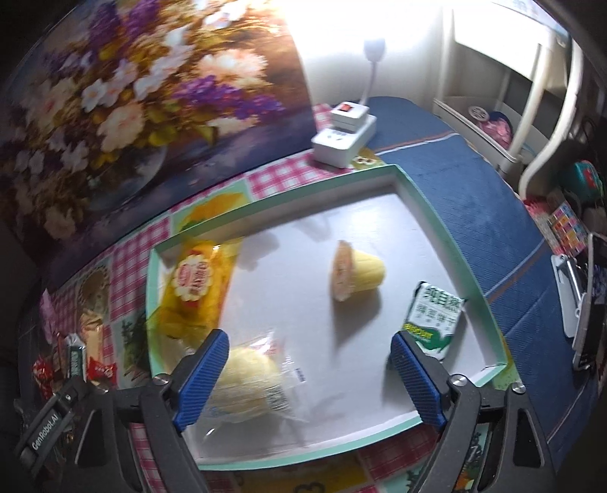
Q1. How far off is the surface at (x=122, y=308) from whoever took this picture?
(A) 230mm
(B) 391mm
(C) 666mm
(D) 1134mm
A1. (A) 230mm

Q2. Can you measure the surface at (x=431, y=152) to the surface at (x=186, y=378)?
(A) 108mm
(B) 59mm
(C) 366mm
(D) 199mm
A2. (C) 366mm

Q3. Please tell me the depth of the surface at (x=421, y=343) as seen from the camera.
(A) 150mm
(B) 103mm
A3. (A) 150mm

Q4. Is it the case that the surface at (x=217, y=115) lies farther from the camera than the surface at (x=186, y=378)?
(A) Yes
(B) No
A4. (A) Yes

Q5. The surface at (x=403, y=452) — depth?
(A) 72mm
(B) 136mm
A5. (B) 136mm

